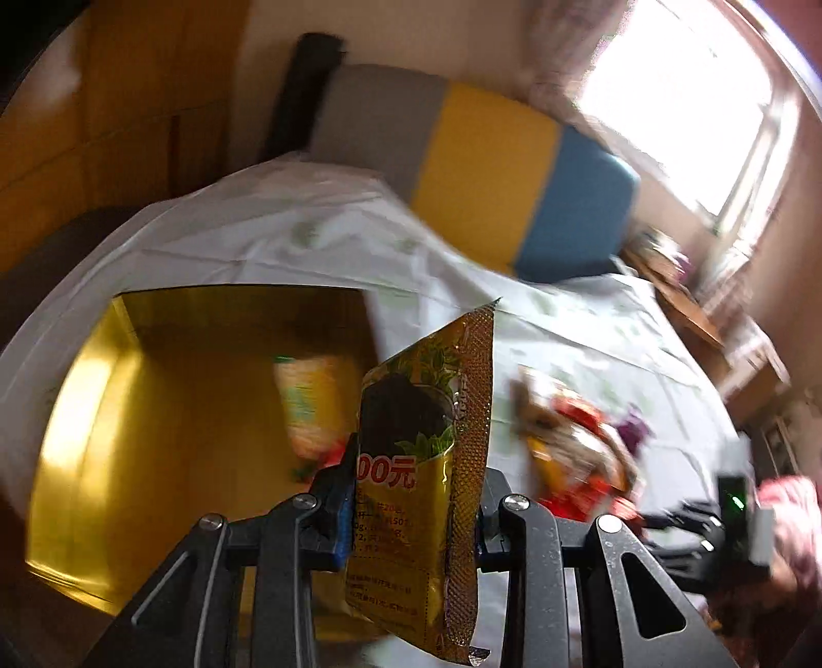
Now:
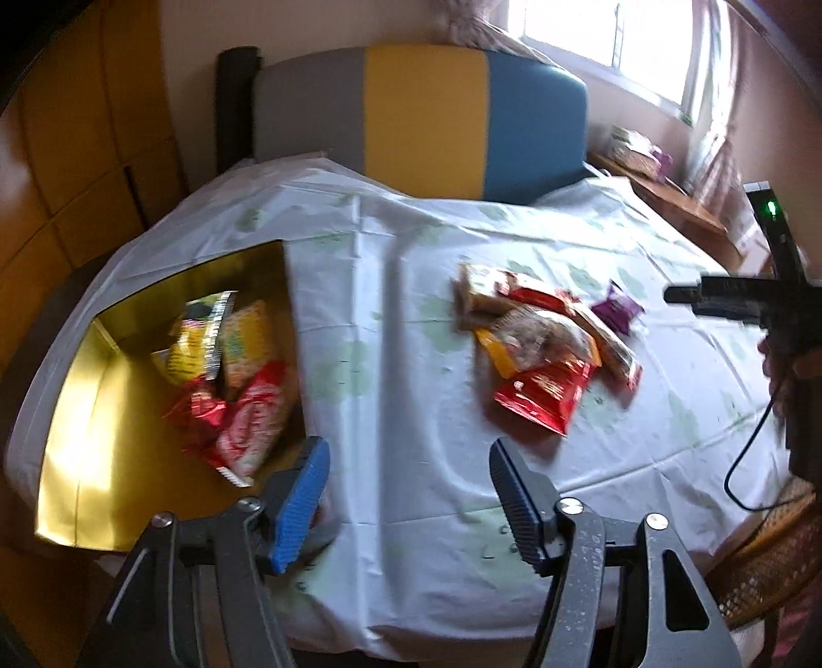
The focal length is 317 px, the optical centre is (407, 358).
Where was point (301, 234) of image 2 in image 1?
[363, 276]
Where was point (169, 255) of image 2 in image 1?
[208, 242]
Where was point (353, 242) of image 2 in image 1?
[418, 305]
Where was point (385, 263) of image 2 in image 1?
hidden
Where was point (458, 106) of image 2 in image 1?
[518, 170]
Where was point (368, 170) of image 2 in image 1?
[418, 207]
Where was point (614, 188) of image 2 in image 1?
[634, 289]
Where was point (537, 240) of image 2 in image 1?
[576, 344]
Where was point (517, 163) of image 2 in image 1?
[555, 240]
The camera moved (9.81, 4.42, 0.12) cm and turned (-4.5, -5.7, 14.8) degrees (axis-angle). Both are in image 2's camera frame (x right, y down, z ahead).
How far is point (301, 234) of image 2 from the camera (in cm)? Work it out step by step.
In image 1: (363, 276)
Lens distortion: too large to triangulate
Estimated depth ≈ 38.7 cm
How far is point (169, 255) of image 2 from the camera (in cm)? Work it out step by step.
In image 1: (208, 242)
Lens distortion: too large to triangulate
Estimated depth ≈ 38.2 cm
